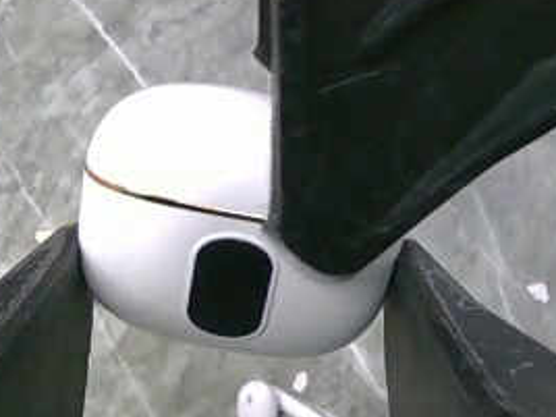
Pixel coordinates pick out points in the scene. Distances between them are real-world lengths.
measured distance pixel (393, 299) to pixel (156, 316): 3.8 centimetres
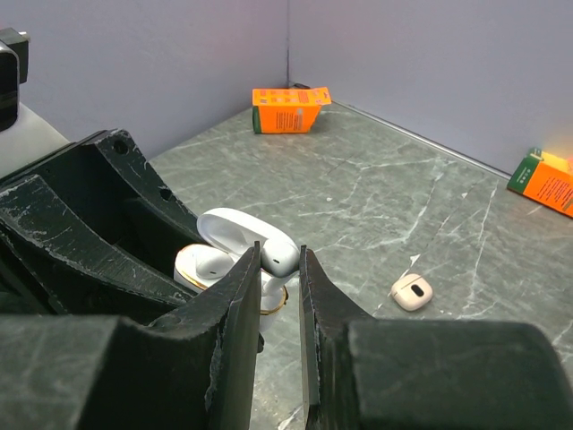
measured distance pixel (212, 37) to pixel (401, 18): 37.5 centimetres
